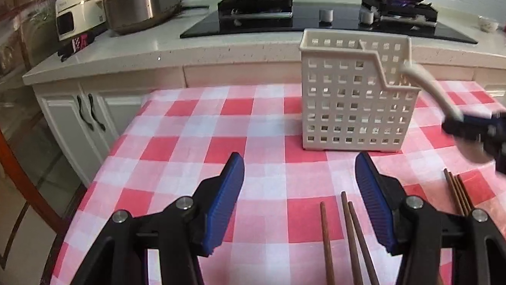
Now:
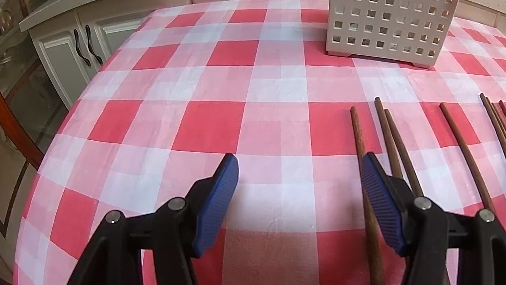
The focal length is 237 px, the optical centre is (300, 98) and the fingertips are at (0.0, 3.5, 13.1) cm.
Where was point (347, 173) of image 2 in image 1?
[316, 256]
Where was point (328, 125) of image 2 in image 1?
[302, 218]
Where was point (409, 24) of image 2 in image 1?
[373, 121]
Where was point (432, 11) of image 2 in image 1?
[394, 108]
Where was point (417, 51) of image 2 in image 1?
[383, 141]
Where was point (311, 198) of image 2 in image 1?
[288, 276]
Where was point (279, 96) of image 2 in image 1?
[264, 193]
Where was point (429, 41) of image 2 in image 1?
[392, 132]
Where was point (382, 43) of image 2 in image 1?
[351, 138]
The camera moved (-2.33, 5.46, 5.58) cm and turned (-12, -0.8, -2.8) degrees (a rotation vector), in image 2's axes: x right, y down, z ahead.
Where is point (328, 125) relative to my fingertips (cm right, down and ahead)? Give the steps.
Match in image 1: (302, 218)
Lens distortion: too large to triangulate
Estimated depth ≈ 19.4 cm
Right of the camera = (x − centre x) × depth ÷ focal length = (328 − 300) × 19.4 ÷ 237 = 2.3 cm
Down from the camera = (y − centre y) × depth ÷ focal length = (125 − 98) × 19.4 ÷ 237 = 2.2 cm
Offset = (right, down, depth) − fingertips = (2.3, 2.2, 19.4) − (0.0, 3.5, 13.1) = (2.3, -1.3, 6.3) cm
Between the fingers? no
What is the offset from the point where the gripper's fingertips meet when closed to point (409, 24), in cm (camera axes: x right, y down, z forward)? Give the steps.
Match in image 1: (373, 121)
Lens distortion: too large to triangulate
Estimated depth ≈ 22.9 cm
Right of the camera ≈ 11.9 cm
Down from the camera ≈ -8.1 cm
Offset = (right, down, depth) − fingertips = (11.9, -8.1, 22.9) − (0.0, 3.5, 13.1) = (11.9, -11.6, 9.8) cm
Between the fingers? no
